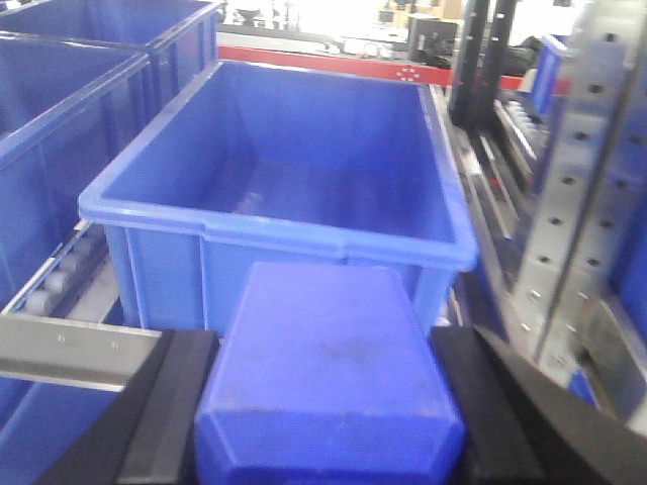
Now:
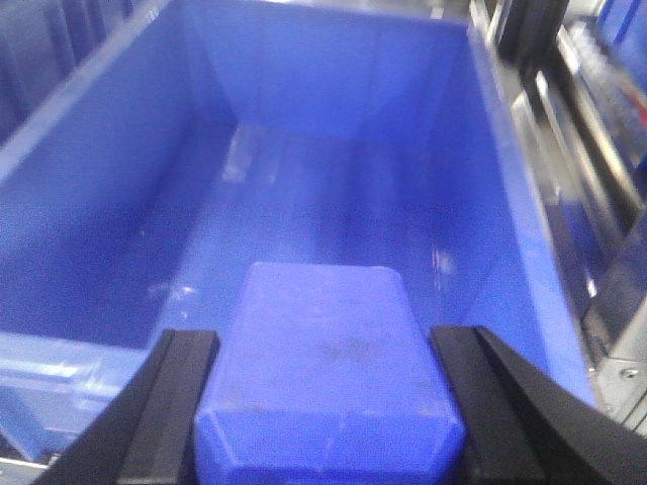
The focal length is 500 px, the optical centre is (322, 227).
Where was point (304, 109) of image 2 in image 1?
[307, 147]
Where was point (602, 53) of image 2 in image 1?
[531, 122]
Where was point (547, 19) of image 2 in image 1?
[486, 95]
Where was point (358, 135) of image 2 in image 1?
[346, 167]
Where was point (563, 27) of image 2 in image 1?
[502, 104]
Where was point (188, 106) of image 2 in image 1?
[223, 144]
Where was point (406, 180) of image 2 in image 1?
[381, 194]
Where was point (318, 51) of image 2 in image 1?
[318, 105]
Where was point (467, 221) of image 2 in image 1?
[419, 199]
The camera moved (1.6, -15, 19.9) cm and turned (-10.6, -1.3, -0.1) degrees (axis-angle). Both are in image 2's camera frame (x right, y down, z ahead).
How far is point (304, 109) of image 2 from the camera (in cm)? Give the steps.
In image 1: (307, 147)
Lens distortion: small
Without the rotation = (307, 147) rotated by (10.6, 1.3, 0.1) degrees = (318, 48)
Disparity in y = 48 - 109 = -61 px
Pixels from centre = 48 - 227 = -179 px
Depth = (focal length * move down - pixels from centre * move ahead) / disparity = (500 * (-15) - (-179) * 19.9) / (-61) = (-7500 - (-3562.1)) / (-61) = -3937.9 / (-61) = 64.6 cm
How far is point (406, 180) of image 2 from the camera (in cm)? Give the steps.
In image 1: (381, 194)
Lens distortion: small
Without the rotation = (381, 194) rotated by (10.6, 1.3, 0.1) degrees = (395, 99)
Disparity in y = 99 - 180 = -81 px
Pixels from centre = 99 - 227 = -128 px
Depth = (focal length * move down - pixels from centre * move ahead) / disparity = (500 * (-15) - (-128) * 19.9) / (-81) = (-7500 - (-2547.2)) / (-81) = -4952.8 / (-81) = 61.1 cm
